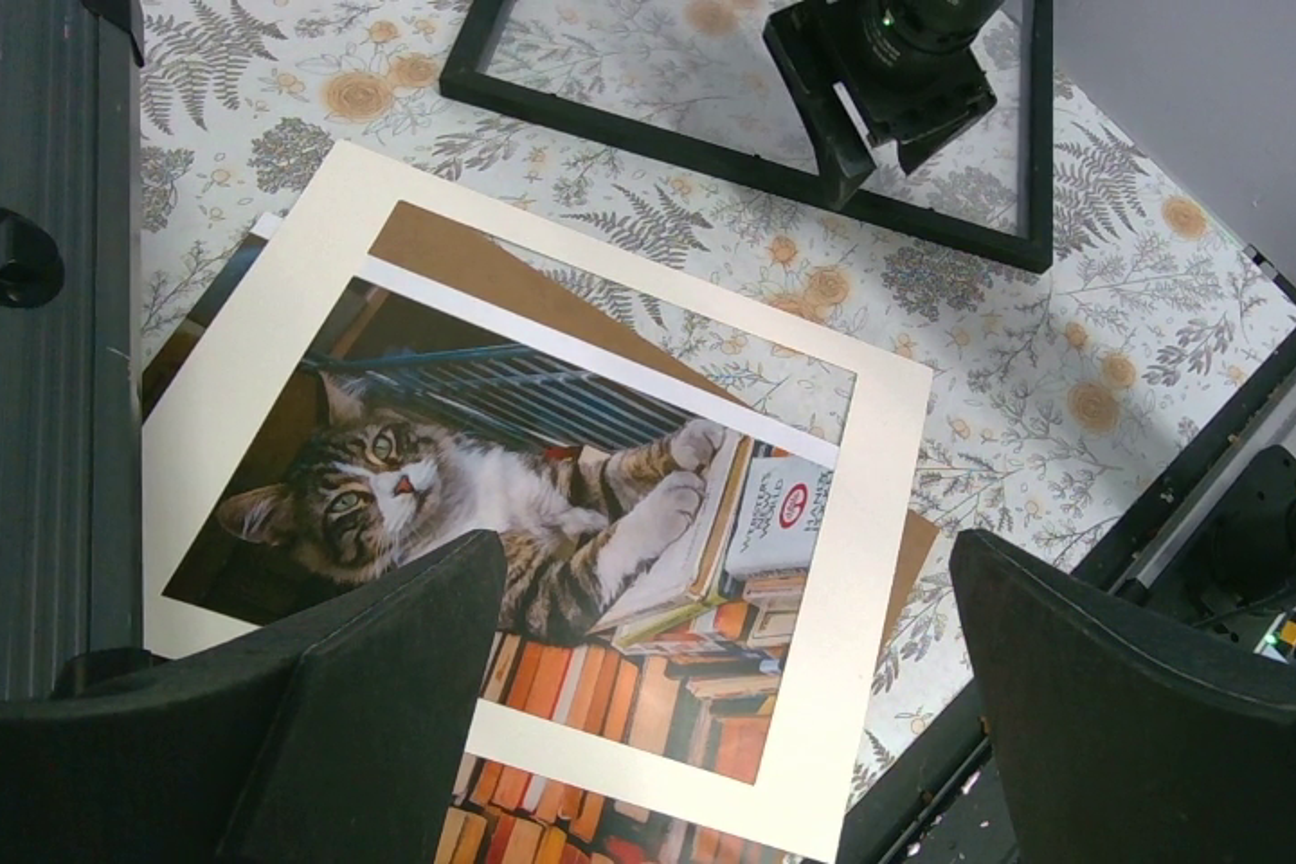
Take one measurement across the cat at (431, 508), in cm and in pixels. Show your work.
Actual size ~ 21.9 cm
Endpoints: (257, 488), (678, 537)
Apparent size = sqrt((678 - 257)**2 + (537 - 488)**2) = 424 px
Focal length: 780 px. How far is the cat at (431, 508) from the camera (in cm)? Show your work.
Depth = focal length * actual size / apparent size = 780 * 21.9 / 424 = 40.3 cm
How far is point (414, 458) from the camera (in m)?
0.42
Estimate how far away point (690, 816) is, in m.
0.39
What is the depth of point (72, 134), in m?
0.26
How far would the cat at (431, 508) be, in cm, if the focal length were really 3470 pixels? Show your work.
Depth = focal length * actual size / apparent size = 3470 * 21.9 / 424 = 179.2 cm
